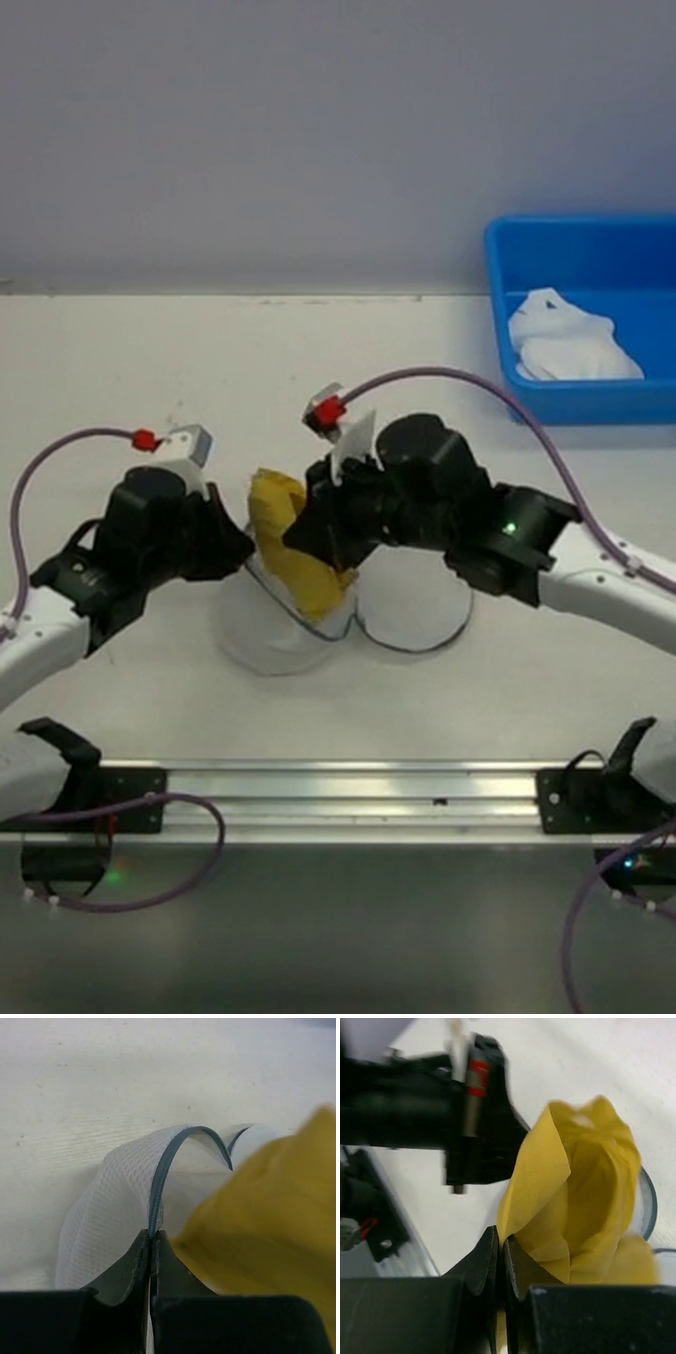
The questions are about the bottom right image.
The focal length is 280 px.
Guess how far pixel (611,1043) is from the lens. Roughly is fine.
15 inches

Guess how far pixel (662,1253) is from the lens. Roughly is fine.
12 inches

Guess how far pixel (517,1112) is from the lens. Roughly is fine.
16 inches

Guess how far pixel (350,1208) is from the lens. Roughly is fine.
15 inches

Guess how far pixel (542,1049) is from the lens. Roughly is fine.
16 inches

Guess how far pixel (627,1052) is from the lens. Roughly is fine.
14 inches

